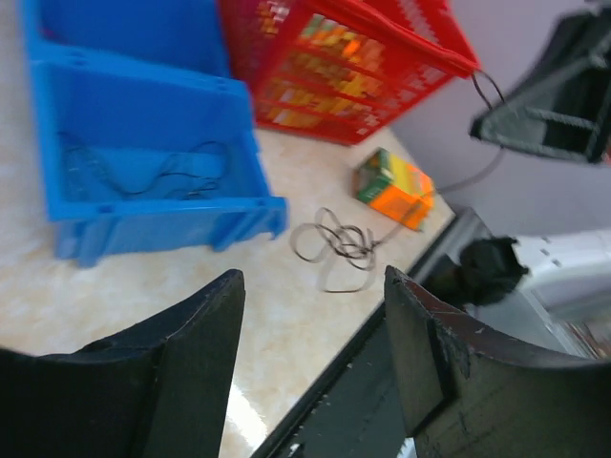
Operator: How far are the gripper fingertips from the blue bin at (151,167)? A rough figure will do. Answer in a sentence.
Robot: The Euclidean distance from the gripper fingertips to the blue bin at (151,167) is 35 cm.
Operator: Tell me if the tool tip is pointed at the red basket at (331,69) with no more than 4 cm of miss. (yes/no)
Robot: no
Operator: How deep is the red basket relative to the fingertips, in the gripper's pointing direction? A rough figure will do. Answer in a sentence.
Robot: The approach-axis offset between the TCP and the red basket is 38 cm.
